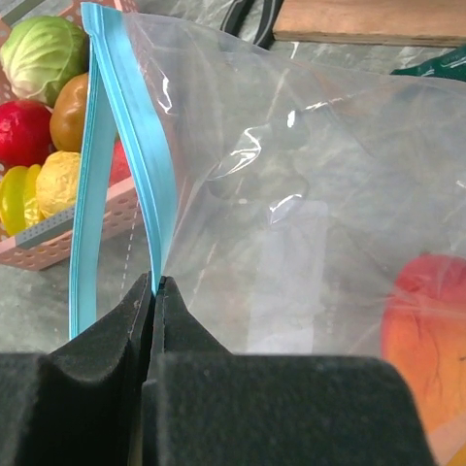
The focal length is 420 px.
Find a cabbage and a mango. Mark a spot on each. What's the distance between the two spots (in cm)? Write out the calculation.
Cabbage: at (43, 52), depth ≈ 42.9 cm
Mango: at (438, 332), depth ≈ 26.4 cm
Difference across the image ≈ 38.8 cm
Depth difference = 42.9 - 26.4 = 16.5 cm
Total distance = sqrt(difference across the image^2 + depth difference^2) = sqrt(38.8^2 + 16.5^2) = 42.2 cm
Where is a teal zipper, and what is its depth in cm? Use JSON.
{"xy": [120, 106], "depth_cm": 13.2}
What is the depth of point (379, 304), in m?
0.288
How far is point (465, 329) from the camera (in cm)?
25.8
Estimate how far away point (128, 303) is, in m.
0.113
